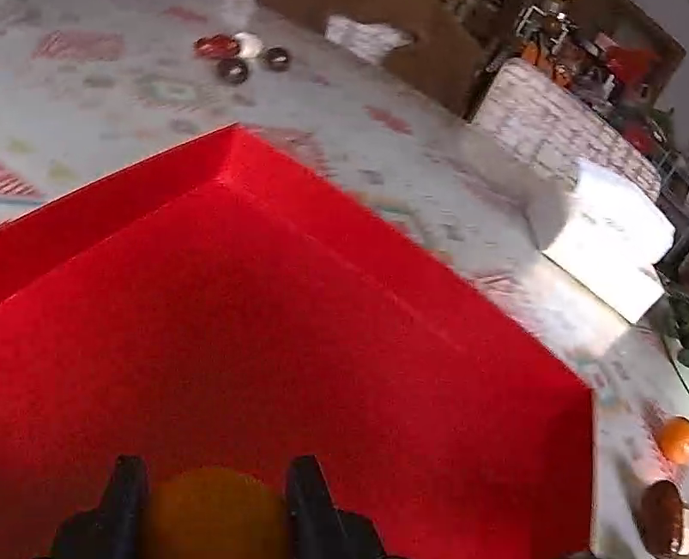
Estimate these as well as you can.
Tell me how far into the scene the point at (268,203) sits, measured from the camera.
approximately 27.3 cm
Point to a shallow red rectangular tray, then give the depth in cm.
(244,304), 21.4 cm
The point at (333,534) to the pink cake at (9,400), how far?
can't see any pink cake
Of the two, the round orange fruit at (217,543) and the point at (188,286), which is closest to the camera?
the round orange fruit at (217,543)
